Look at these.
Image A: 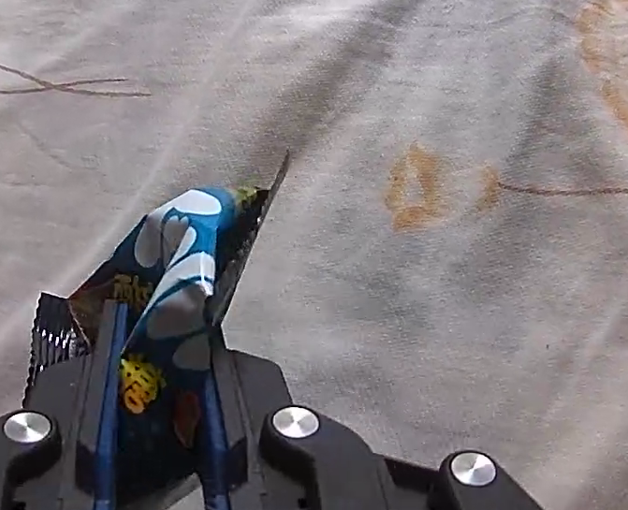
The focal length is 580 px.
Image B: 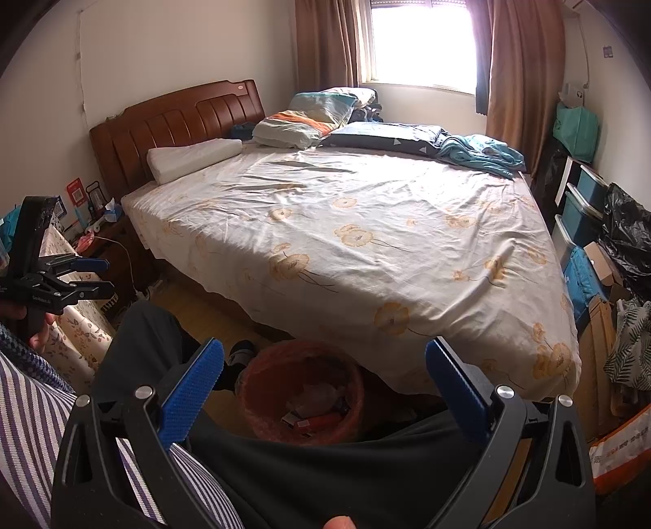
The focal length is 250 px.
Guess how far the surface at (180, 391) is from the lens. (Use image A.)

10.1 cm, roughly.

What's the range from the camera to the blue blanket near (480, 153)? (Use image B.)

Its depth is about 96.6 cm.

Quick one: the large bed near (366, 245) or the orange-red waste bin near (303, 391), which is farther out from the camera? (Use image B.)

It would be the orange-red waste bin.

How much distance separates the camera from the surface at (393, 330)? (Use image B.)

Approximately 42.9 cm.

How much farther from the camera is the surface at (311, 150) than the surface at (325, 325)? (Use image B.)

Something like 76.6 cm.

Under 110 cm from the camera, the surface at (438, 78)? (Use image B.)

no

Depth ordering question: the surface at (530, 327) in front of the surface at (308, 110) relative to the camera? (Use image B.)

yes

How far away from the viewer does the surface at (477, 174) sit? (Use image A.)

The surface at (477, 174) sits about 17.5 cm away.

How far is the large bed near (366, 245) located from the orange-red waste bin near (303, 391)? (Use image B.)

Roughly 51.1 cm in a straight line.

